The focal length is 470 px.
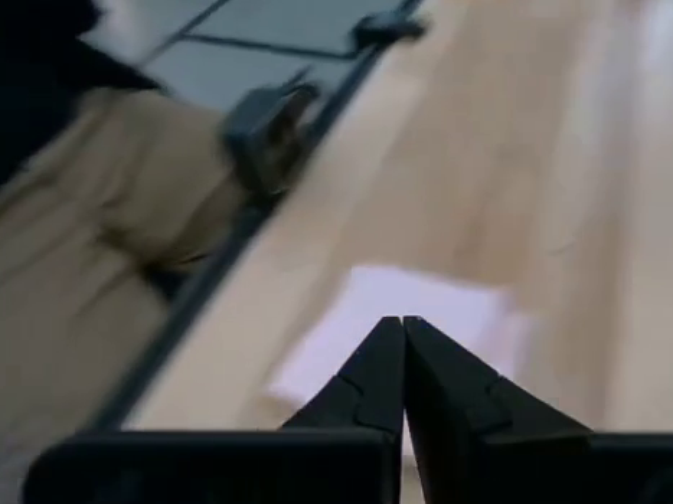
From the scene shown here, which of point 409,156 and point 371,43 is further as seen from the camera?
point 371,43

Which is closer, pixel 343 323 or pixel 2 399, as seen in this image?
pixel 343 323

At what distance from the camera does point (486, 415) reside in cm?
6.0

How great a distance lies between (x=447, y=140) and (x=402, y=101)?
53 mm

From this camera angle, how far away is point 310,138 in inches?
12.45

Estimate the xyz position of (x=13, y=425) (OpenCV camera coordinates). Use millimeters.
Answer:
(-306, 165, 448)

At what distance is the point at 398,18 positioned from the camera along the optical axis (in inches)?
15.44

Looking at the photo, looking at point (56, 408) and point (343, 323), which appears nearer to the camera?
point (343, 323)

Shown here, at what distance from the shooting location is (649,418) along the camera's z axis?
6.96 inches

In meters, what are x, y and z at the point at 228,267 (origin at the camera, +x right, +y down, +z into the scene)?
(-0.058, 0.008, 0.255)

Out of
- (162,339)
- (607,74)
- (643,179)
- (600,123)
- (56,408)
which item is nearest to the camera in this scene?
(162,339)

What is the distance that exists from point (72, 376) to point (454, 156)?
0.42 m

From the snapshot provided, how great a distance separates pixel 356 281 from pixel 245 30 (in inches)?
92.20

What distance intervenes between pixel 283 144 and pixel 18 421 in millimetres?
397

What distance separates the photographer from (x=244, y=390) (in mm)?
208

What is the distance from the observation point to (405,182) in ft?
0.91

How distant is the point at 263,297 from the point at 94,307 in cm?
36.2

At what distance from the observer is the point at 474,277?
230 mm

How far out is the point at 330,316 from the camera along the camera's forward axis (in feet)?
0.69

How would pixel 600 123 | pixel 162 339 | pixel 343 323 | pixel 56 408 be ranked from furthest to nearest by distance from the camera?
pixel 56 408 > pixel 600 123 > pixel 162 339 > pixel 343 323

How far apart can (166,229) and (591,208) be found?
49.7 centimetres

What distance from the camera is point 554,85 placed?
1.046ft

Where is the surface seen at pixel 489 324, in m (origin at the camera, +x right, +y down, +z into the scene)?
(0.065, 0.031, 0.196)
